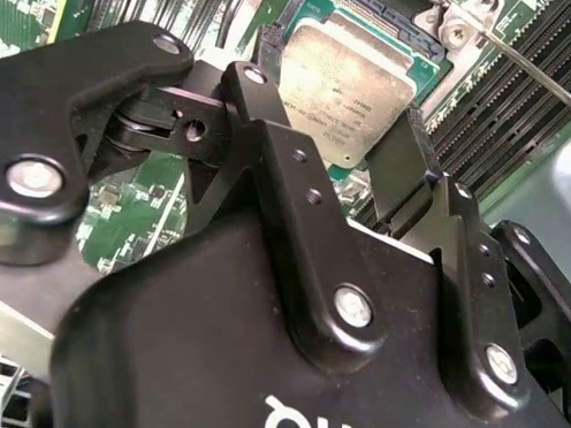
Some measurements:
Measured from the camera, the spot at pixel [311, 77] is 143 millimeters away.
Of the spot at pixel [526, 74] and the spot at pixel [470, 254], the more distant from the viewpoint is the spot at pixel [526, 74].
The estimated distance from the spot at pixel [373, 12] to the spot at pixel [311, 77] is 28 millimeters.
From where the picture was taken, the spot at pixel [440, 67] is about 151 millimeters away.
